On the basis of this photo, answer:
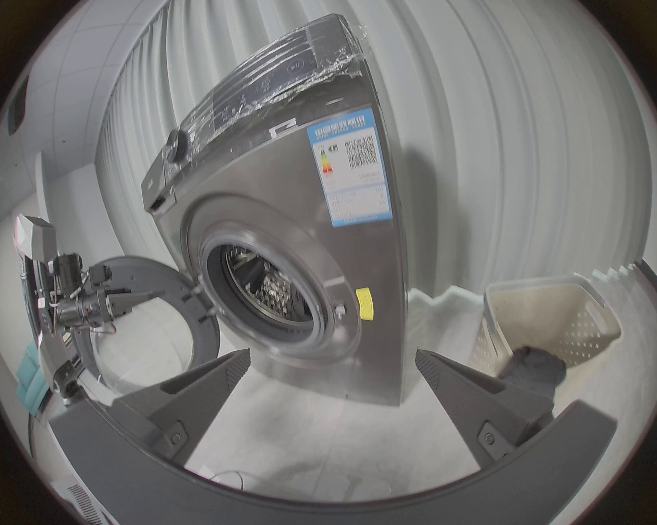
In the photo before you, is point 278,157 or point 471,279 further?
point 471,279

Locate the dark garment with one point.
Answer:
(535, 366)

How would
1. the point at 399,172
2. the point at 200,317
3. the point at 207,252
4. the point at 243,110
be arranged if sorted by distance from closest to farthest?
the point at 243,110 < the point at 207,252 < the point at 200,317 < the point at 399,172

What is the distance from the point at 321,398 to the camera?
0.55 meters

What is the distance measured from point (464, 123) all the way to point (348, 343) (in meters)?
0.82

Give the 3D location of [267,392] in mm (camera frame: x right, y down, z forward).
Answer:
(-250, 530, 598)

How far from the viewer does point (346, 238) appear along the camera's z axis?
0.20 m

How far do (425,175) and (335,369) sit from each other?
69.5 centimetres

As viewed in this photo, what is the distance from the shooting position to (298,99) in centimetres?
13.4

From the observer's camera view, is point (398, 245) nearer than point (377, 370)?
Yes

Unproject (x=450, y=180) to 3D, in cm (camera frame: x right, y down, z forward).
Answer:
(46.0, -31.0, 55.5)

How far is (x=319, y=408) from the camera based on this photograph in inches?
20.13

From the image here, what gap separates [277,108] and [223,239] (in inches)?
8.95

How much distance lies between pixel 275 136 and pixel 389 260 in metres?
0.19

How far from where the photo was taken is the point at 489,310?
1.004ft

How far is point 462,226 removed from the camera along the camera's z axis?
0.65 metres

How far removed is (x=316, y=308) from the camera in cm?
29.3

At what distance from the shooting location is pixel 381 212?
0.570ft
